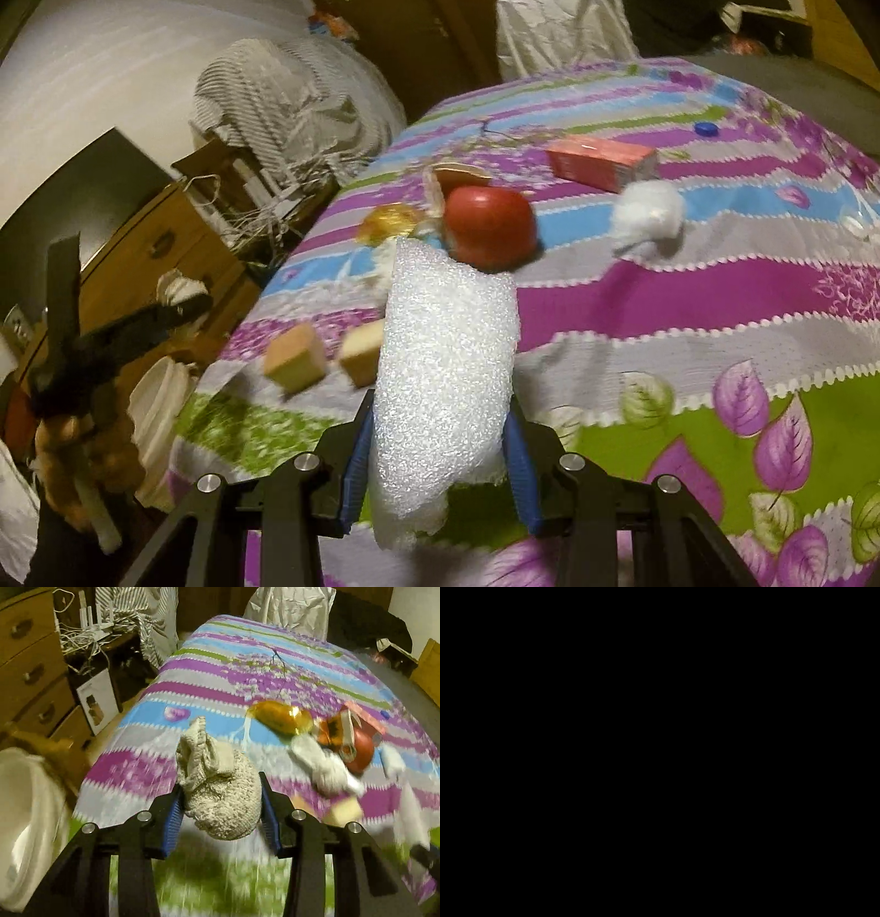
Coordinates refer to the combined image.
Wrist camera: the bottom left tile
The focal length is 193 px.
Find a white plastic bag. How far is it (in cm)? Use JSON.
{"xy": [293, 603], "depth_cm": 123.1}
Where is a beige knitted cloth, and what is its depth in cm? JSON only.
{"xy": [217, 786], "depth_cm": 9.0}
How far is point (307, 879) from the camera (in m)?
0.042
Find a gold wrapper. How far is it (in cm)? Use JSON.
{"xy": [280, 717], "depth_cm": 29.7}
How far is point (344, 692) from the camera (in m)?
0.520
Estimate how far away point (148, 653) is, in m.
1.127
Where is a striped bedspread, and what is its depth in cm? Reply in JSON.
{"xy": [252, 676], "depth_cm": 46.2}
